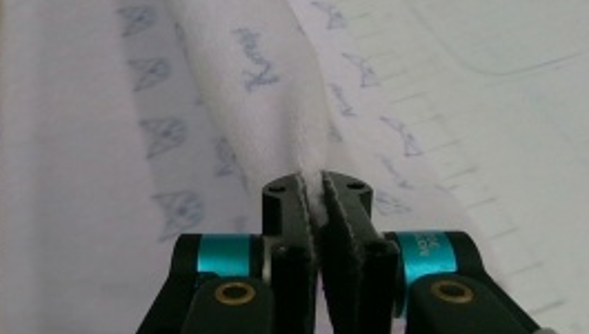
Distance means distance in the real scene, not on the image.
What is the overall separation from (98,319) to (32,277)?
0.143ft

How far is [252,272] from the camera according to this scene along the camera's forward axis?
8.3 centimetres

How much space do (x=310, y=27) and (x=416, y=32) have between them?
0.229 ft

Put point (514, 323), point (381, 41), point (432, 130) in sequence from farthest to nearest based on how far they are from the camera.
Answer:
1. point (381, 41)
2. point (432, 130)
3. point (514, 323)

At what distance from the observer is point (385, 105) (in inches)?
11.51

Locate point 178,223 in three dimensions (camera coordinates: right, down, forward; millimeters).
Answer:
(-60, 29, 245)

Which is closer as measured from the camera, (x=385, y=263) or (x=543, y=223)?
(x=385, y=263)

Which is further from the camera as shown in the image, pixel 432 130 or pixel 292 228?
pixel 432 130

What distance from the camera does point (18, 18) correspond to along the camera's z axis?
1.113ft

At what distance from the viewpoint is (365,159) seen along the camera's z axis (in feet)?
0.89

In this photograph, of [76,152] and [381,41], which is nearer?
[76,152]

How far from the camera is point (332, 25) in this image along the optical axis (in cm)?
33.2

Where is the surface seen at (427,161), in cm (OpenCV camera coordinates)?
(7.2, -0.3, 27.1)

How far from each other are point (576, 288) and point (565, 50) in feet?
0.54

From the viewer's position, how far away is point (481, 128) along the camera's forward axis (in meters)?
0.28

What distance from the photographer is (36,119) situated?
0.28 m

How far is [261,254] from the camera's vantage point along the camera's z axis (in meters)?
0.09

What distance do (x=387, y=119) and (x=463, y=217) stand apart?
0.07 metres

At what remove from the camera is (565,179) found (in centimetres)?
26.6

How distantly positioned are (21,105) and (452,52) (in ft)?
0.90

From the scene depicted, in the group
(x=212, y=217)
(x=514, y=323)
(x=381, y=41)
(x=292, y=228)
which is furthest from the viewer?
(x=381, y=41)

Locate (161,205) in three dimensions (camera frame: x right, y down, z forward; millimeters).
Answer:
(-71, 21, 252)

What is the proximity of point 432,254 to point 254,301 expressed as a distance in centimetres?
3.4
